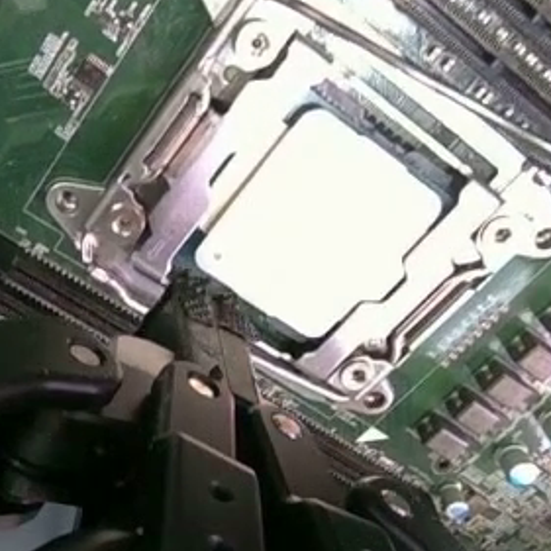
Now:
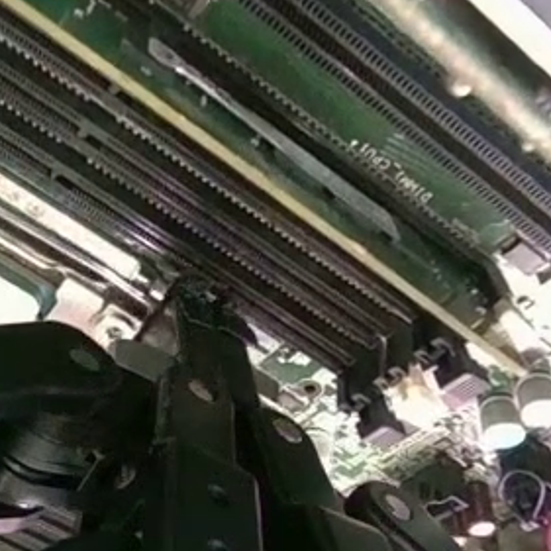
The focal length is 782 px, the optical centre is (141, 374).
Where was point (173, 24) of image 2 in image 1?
out of view
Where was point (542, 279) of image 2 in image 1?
out of view
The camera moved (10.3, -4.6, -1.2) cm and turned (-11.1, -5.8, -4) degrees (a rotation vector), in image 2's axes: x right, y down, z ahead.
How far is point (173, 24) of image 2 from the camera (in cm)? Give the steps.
In image 1: out of view, so can't triangulate
Estimated depth ≈ 12.0 cm
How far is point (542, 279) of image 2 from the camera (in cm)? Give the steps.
In image 1: out of view, so can't triangulate
Estimated depth ≈ 14.1 cm
